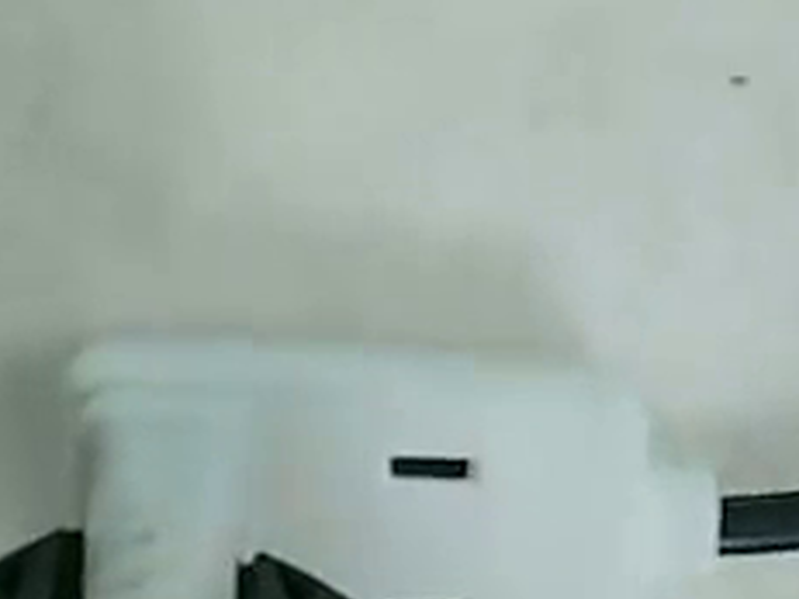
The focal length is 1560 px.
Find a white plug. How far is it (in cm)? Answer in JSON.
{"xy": [492, 503], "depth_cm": 14.1}
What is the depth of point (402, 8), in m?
0.14
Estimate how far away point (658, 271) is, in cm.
14.0
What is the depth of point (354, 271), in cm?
14.0
